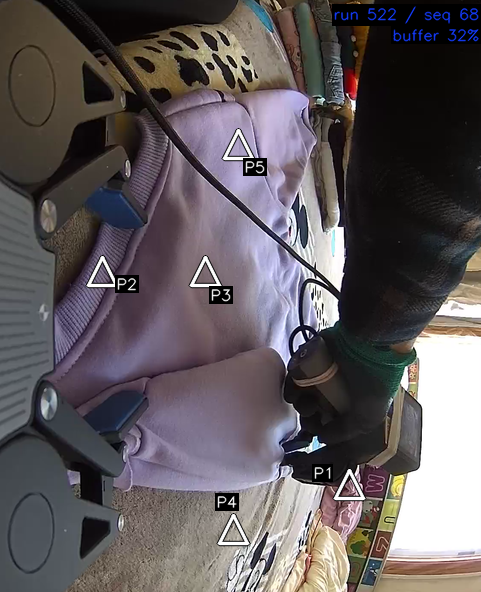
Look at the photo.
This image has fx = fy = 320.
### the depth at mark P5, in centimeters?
23.2 cm

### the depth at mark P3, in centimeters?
20.2 cm

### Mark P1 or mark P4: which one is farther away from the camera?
mark P1

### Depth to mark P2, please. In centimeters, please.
13.5 cm

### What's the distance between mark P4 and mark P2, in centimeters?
31.1 cm

